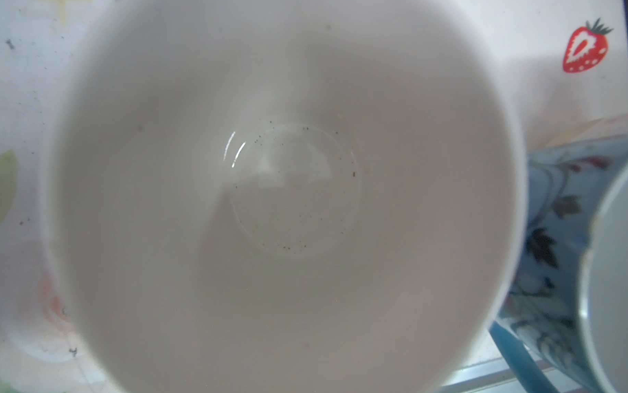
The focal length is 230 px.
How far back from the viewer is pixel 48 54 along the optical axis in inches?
5.34

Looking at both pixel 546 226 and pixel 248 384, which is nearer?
pixel 248 384

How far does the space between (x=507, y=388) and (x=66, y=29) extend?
392 mm

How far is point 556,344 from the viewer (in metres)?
0.073

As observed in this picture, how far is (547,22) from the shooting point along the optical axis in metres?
0.177

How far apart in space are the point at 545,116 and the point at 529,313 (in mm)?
175

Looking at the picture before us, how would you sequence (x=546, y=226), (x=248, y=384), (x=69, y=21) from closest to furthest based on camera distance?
(x=248, y=384), (x=546, y=226), (x=69, y=21)

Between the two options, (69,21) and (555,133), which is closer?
(69,21)

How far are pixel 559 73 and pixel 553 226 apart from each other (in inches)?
7.42

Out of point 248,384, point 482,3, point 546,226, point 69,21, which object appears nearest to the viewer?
point 248,384

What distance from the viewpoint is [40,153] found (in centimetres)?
13.8

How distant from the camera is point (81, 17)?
137 mm

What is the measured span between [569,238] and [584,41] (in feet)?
0.719

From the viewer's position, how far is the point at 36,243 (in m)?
0.140

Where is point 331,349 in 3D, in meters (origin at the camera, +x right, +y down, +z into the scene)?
(0.005, 0.040, 0.066)

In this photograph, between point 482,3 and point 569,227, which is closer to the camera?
point 569,227

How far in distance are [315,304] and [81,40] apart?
0.657 feet

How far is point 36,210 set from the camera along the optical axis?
0.139 m

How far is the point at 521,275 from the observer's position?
78 millimetres

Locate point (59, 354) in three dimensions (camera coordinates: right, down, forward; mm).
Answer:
(-159, 92, 145)

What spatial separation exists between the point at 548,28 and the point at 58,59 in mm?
342

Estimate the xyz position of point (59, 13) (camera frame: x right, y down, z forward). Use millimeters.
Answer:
(-157, -106, 135)

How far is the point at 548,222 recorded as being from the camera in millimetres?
72
